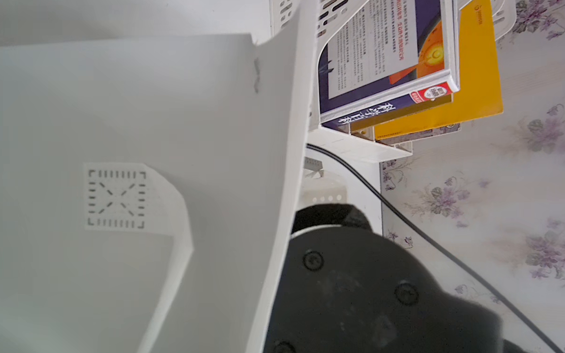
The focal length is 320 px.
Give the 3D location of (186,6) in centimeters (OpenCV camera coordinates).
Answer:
(-14.0, -22.5, 46.2)

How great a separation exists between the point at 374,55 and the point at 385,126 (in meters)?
0.203

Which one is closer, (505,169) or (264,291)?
(264,291)

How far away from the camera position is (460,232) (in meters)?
0.795

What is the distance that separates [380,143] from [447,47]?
269mm

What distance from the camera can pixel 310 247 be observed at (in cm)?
10.1

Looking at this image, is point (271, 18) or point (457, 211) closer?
point (271, 18)

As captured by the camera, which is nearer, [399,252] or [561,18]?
[399,252]

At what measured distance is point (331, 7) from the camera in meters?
0.514

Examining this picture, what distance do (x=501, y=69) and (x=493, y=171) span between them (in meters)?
0.207

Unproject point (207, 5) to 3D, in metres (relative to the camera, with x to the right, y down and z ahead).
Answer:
(-0.117, -0.238, 0.491)

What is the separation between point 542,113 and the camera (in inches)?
28.93

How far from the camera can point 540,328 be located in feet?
2.263

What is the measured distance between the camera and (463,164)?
0.810 m

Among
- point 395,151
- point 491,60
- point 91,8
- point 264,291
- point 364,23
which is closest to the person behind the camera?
point 264,291

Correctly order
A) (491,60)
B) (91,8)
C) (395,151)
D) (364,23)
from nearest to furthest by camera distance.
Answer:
(91,8), (364,23), (491,60), (395,151)

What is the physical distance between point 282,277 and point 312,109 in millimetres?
438

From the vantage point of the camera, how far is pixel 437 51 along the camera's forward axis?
1.395 ft

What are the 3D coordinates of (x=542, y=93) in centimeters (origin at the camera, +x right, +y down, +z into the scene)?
(51.4, -15.1, 73.9)

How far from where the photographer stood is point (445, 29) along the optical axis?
0.425 metres

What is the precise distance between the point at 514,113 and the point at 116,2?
787 millimetres

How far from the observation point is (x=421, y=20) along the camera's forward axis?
44.4 cm
